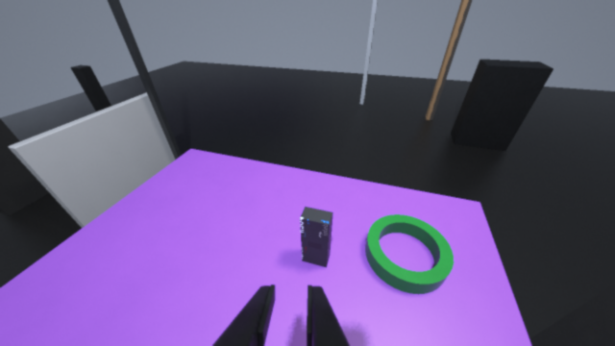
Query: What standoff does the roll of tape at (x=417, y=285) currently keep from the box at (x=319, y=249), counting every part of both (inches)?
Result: 2.0
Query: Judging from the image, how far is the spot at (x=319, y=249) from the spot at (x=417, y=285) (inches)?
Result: 4.7
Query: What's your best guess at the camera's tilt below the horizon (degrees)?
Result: 37
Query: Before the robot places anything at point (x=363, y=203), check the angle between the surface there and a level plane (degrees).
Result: 0
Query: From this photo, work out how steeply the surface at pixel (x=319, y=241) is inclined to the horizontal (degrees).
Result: 90
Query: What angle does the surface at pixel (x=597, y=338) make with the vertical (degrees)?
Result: 0
